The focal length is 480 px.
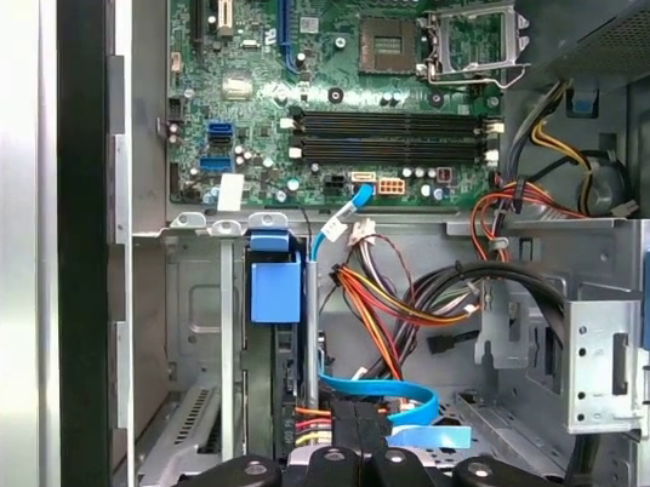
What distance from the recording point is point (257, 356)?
0.705 feet

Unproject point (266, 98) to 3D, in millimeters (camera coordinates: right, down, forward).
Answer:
(-43, -105, 345)

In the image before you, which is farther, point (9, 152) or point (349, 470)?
point (9, 152)

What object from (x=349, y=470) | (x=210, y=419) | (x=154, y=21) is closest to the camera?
(x=349, y=470)

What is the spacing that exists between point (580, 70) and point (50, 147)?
1.261 ft

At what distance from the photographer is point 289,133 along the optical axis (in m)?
0.347

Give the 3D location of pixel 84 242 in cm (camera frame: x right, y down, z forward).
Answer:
(-9.5, 0.0, 18.8)

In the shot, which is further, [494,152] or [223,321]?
[494,152]

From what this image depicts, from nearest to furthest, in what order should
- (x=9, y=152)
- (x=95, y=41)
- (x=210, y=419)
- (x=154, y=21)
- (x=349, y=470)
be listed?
(x=349, y=470)
(x=95, y=41)
(x=210, y=419)
(x=154, y=21)
(x=9, y=152)

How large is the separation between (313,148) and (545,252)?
16.9cm

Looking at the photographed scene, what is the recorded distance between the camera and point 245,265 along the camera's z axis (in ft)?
0.695

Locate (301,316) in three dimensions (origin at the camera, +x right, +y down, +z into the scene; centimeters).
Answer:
(-1.1, 3.4, 22.0)

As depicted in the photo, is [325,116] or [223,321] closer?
[223,321]

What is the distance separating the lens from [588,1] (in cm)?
26.7

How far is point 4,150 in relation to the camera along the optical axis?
35.0cm

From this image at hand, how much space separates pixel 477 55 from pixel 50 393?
40.9 centimetres

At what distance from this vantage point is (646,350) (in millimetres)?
218

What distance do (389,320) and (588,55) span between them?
214 mm

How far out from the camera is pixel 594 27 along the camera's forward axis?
261 mm

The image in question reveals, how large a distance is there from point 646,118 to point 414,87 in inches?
6.91

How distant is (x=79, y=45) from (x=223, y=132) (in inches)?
6.04

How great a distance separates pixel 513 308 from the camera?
32.1 cm

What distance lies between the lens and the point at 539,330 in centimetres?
36.8
